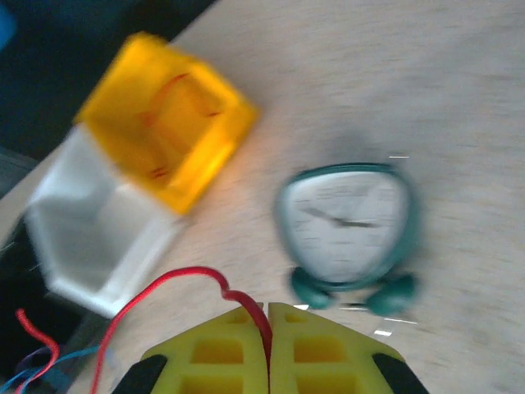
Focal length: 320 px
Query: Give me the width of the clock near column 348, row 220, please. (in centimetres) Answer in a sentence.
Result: The clock near column 348, row 220 measures 9.4 cm across.
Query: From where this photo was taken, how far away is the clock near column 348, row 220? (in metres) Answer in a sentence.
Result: The camera is separated from the clock near column 348, row 220 by 0.198 m.
